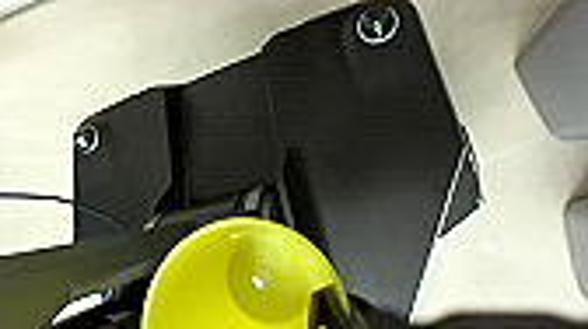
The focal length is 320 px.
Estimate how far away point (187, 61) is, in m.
0.891
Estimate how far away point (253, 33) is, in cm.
83.3
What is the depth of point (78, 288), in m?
0.164
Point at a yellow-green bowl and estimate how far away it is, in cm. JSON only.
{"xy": [232, 285], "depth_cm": 16.9}
